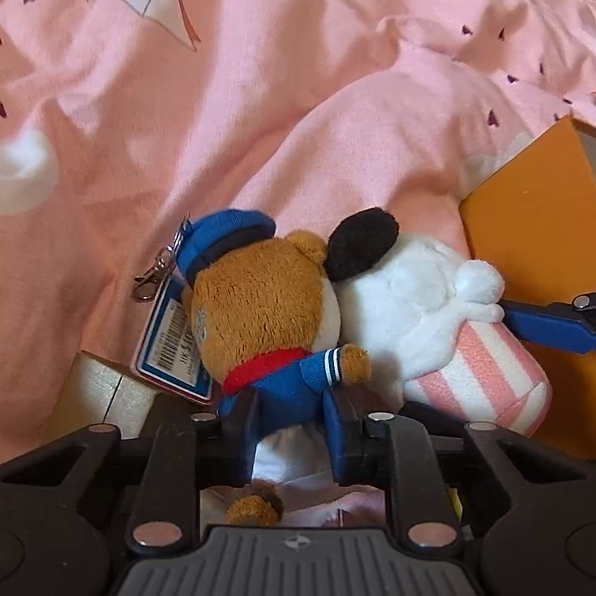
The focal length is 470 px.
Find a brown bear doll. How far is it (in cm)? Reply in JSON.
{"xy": [261, 304], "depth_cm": 16.5}
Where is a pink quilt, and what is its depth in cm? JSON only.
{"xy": [56, 64], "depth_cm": 24.8}
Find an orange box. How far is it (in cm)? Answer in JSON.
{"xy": [581, 205], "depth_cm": 22.1}
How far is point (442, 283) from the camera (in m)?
0.182
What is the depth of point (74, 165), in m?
0.228
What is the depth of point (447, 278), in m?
0.184
